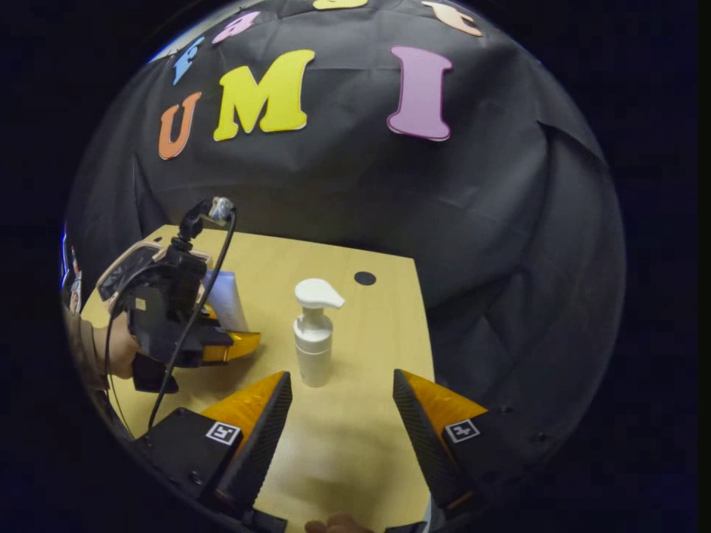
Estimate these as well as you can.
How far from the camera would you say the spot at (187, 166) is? 588 millimeters.
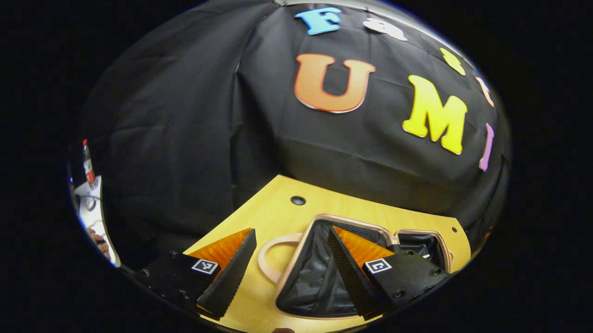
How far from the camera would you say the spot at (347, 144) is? 502 millimeters.
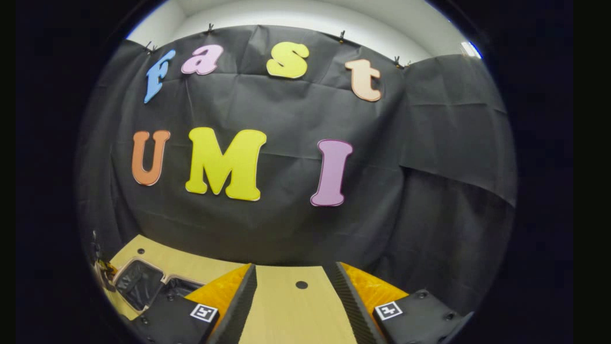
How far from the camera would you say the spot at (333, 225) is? 843 millimeters.
